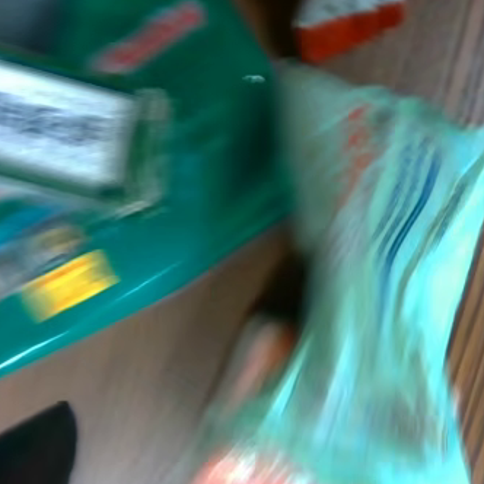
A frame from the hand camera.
To get my fingers lined up with the glossy green plastic packet near (336, 446), which way and how far do I move sideways? Tell me briefly.
=> Around 1.1cm to the right.
How far in front of the tool tip does the glossy green plastic packet near (336, 446) sit along the gripper's pointing direction, ignoring sideways offset? Tell me briefly.
=> Around 3.0cm to go.
